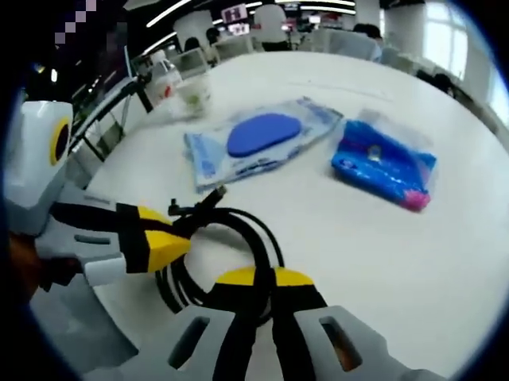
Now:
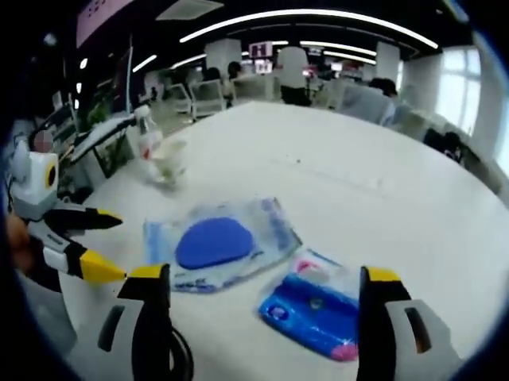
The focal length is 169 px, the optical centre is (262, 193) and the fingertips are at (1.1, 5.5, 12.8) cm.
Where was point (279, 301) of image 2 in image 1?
[344, 155]
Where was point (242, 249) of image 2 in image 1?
[293, 129]
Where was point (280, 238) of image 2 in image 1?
[322, 117]
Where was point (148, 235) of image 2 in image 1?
[192, 143]
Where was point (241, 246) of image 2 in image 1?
[292, 127]
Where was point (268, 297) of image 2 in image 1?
[335, 152]
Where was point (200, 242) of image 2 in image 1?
[251, 132]
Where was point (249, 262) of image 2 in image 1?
[304, 136]
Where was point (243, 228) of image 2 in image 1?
[288, 115]
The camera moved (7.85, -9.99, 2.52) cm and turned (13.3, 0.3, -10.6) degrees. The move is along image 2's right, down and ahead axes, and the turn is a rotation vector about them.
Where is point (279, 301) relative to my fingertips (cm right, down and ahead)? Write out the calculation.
Match in image 1: (344, 155)
Lens distortion: too large to triangulate
Depth by eye ~ 15.2 cm
Right of the camera ~ 1.9 cm
Down from the camera ~ 11.5 cm
From the fingertips = (right, down, depth) - fingertips = (1.9, 11.5, 15.2) - (1.1, 5.5, 12.8) = (0.8, 6.0, 2.4) cm
Between the fingers? no
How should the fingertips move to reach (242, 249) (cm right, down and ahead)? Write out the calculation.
Match in image 1: (293, 129)
Lens distortion: too large to triangulate
Depth by eye ~ 20.6 cm
Right of the camera ~ -2.5 cm
Down from the camera ~ 7.2 cm
From the fingertips = (right, down, depth) - fingertips = (-2.5, 7.2, 20.6) - (1.1, 5.5, 12.8) = (-3.6, 1.7, 7.8) cm
Between the fingers? no
